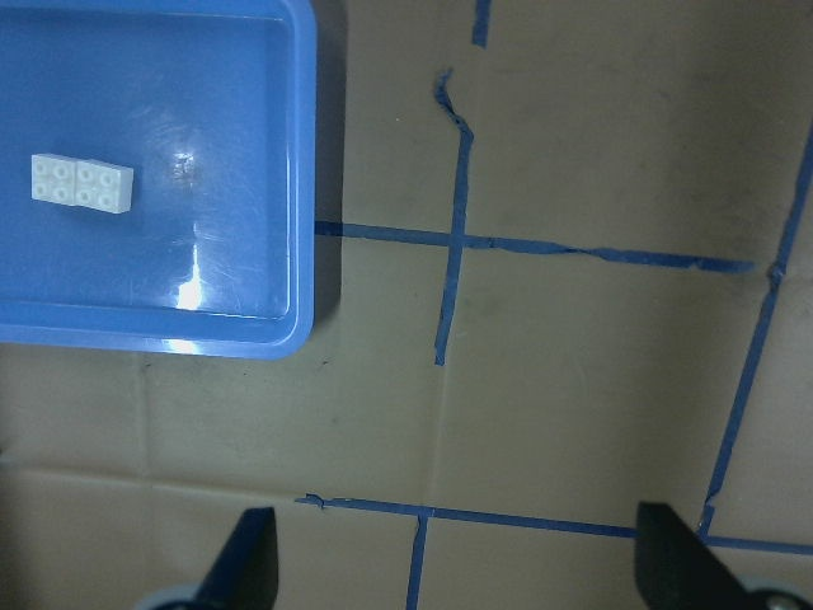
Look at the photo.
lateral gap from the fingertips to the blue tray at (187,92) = 17 cm left.
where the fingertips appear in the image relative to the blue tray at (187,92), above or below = Below.
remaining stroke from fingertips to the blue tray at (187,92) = 28 cm.
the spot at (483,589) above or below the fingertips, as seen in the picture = Below.
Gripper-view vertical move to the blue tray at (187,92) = Up.
